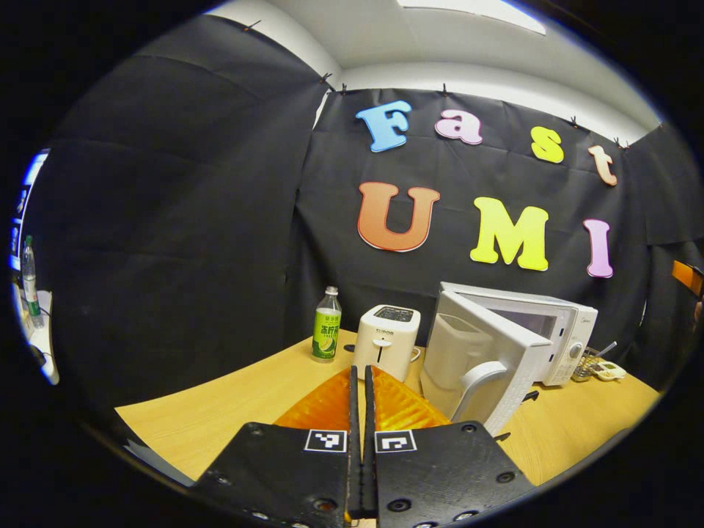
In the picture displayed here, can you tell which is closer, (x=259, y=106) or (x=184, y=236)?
(x=184, y=236)

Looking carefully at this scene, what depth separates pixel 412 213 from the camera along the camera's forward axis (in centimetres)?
87.6

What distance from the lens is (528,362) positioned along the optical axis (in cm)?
12.8

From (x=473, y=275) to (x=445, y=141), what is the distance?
68.3 centimetres

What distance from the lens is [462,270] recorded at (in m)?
0.82

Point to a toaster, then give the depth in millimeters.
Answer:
(386,341), 422 millimeters

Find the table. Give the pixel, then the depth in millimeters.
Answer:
[224, 411], 252 millimeters

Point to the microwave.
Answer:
(525,334)

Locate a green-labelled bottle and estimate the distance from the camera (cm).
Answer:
(326, 325), 50.3 cm

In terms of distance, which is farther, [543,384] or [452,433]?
[543,384]

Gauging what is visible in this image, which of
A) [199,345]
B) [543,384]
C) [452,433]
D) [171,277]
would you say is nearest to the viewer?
[452,433]

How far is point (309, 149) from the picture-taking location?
3.214 feet

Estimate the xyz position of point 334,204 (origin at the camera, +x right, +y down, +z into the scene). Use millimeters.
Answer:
(-73, -274, 932)

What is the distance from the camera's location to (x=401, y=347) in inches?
16.47

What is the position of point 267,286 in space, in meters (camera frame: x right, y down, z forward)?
(-0.328, 0.096, 0.860)

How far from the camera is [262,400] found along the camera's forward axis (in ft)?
1.02

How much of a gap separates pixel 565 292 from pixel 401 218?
805mm

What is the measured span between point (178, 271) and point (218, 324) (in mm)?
249

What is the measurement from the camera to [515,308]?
397 mm

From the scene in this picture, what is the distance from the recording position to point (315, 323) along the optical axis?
51.6 cm

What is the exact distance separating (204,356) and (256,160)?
2.635 ft
